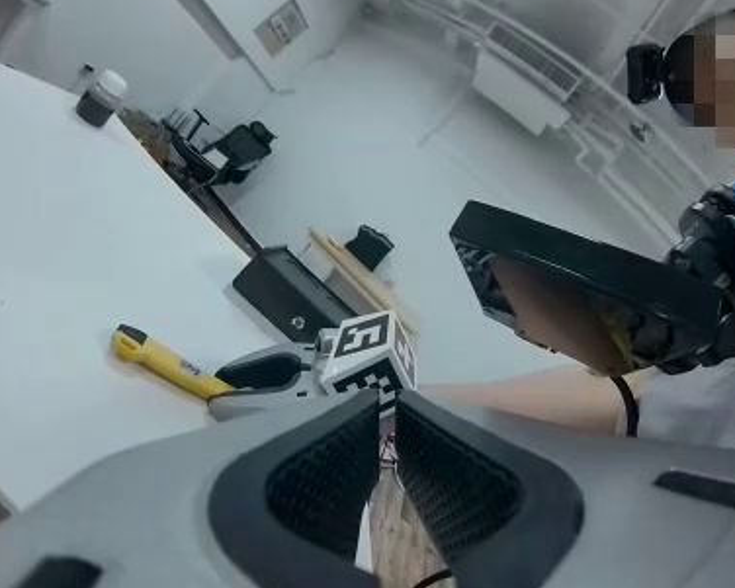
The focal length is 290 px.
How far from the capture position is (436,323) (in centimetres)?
274.6

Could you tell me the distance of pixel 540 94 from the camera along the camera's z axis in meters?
1.86

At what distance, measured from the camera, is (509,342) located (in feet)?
8.56

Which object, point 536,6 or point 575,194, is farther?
point 575,194

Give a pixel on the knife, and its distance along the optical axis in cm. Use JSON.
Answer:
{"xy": [161, 360], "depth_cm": 24.5}

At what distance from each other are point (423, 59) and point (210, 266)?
349.6cm

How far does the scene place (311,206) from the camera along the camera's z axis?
2949mm

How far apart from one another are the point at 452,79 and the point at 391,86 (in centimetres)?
68.2

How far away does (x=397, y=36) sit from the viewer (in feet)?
8.84

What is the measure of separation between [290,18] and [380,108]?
1387mm

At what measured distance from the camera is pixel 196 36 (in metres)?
1.87

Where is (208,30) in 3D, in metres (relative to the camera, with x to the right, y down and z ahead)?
(-1.526, -2.338, 1.889)

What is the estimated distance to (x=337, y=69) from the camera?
2.85 metres

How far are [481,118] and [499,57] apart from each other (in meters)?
0.72

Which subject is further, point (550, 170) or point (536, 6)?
point (550, 170)

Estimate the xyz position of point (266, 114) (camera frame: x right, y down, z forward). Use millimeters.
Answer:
(-1230, -2088, 3015)

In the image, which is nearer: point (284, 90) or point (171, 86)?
point (171, 86)

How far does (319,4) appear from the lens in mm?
2272
